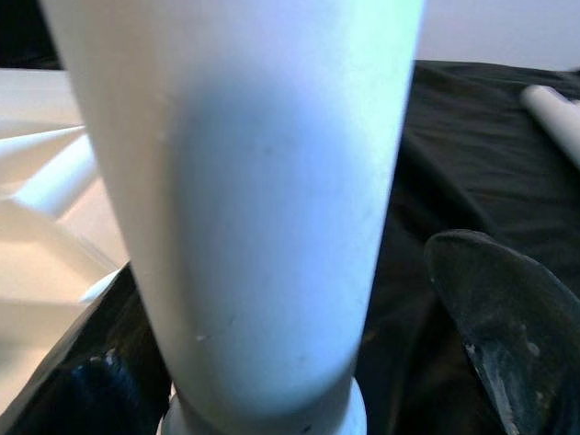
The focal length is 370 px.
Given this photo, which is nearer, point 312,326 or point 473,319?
point 312,326

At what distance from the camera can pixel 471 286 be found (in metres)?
0.079

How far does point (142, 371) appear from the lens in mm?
62

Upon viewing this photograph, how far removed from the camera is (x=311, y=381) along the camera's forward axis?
0.194 feet

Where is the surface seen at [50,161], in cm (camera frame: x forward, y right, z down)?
(23.9, -15.5, -3.6)

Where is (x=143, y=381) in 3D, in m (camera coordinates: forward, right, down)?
(0.063, -0.025, 0.028)

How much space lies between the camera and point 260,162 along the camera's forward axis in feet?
0.148

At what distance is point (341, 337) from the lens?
0.062 meters

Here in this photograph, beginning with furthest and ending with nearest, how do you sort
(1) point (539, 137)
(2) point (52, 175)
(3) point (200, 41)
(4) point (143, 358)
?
(1) point (539, 137) > (2) point (52, 175) > (4) point (143, 358) > (3) point (200, 41)

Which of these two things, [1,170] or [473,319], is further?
[1,170]

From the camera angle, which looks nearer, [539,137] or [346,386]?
[346,386]

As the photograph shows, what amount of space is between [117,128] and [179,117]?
10mm

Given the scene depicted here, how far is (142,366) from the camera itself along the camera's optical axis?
6.2cm

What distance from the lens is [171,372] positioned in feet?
0.217

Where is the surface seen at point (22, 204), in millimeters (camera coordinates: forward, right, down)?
(189, -136, -7)

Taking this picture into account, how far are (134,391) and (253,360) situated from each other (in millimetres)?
22

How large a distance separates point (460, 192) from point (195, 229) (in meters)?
0.213

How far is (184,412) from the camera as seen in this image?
67 mm

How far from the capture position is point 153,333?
6.4cm

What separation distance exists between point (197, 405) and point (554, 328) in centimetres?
6.0

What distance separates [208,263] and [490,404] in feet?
0.216

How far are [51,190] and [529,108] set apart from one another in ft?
1.368

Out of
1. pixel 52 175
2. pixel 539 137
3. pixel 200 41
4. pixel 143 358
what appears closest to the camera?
pixel 200 41
